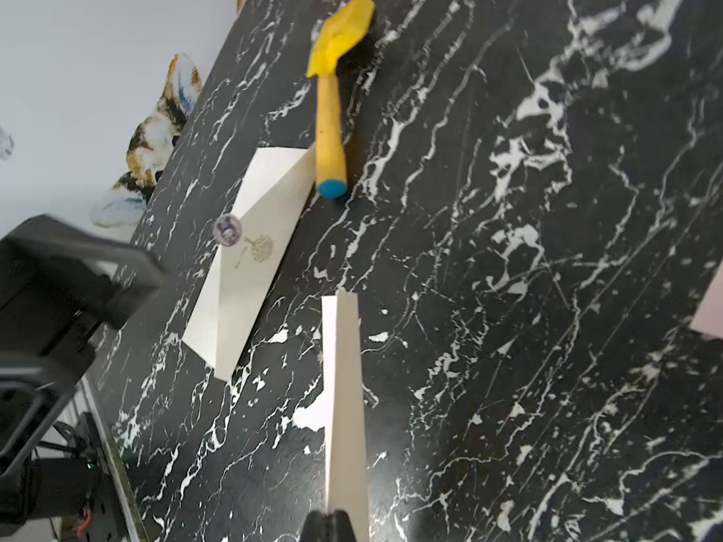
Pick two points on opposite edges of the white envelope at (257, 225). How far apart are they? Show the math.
Physical span ~ 21.8 cm
Edge pixels: (202, 357), (290, 148)
Span in pixels = sqrt((290 - 202)**2 + (357 - 148)**2) = 227 px
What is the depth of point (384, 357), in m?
0.25
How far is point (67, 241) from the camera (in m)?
0.17
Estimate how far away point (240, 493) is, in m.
0.30
